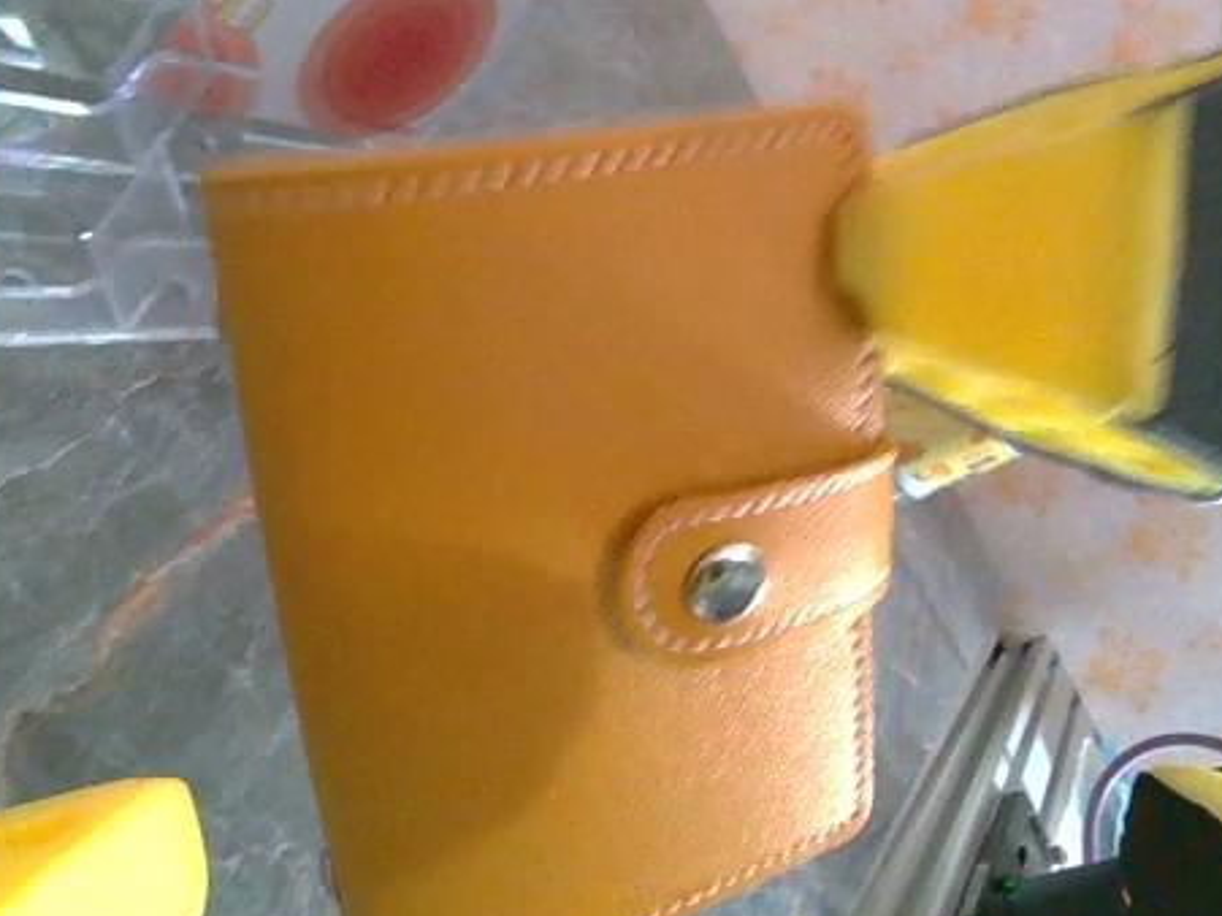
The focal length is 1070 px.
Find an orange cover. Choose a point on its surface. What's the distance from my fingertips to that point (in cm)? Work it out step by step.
Where the fingertips would meet: pixel (656, 828), depth ≈ 9.4 cm
Orange cover: pixel (543, 369), depth ≈ 11.5 cm
Forward = object depth − fingertip depth = 11.5 − 9.4 = 2.1 cm
Right of the fingertips ≈ -1.2 cm
Down from the fingertips ≈ -4.2 cm
Straight-line distance = √(forward² + right² + down²) = √(2.1² + (-1.2)² + (-4.2)²) = 4.8 cm
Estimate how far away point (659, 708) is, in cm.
12.8
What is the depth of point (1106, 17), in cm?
65.6
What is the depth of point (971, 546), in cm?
66.6
